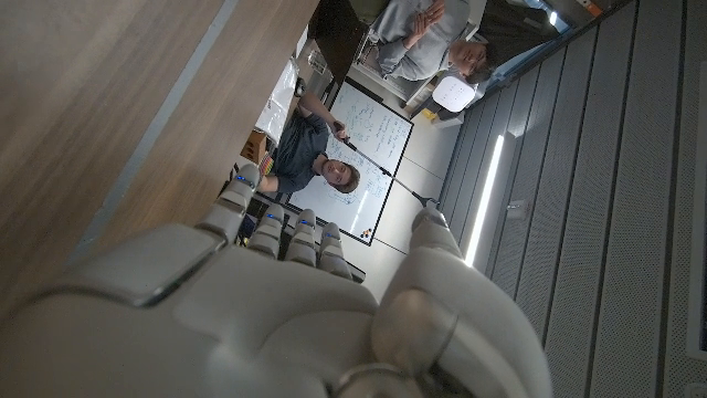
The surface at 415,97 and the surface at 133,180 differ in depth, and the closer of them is the surface at 133,180.
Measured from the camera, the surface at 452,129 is 2.79 meters away.
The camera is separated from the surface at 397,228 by 2.48 meters.
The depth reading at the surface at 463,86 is 1.92 meters.
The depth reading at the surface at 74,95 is 0.14 meters.
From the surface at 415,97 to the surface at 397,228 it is 1.21 meters.
